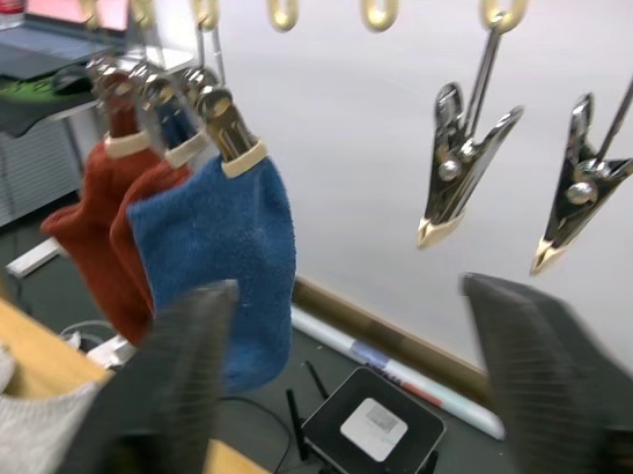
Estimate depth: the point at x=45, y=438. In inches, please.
11.1 in.

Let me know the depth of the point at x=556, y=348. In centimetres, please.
7.2 cm.

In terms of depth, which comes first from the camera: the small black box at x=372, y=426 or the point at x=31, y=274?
The small black box at x=372, y=426.

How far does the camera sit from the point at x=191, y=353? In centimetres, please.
7.6 cm.

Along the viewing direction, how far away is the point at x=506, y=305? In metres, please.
0.087 m.

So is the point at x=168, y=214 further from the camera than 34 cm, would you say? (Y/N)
N.

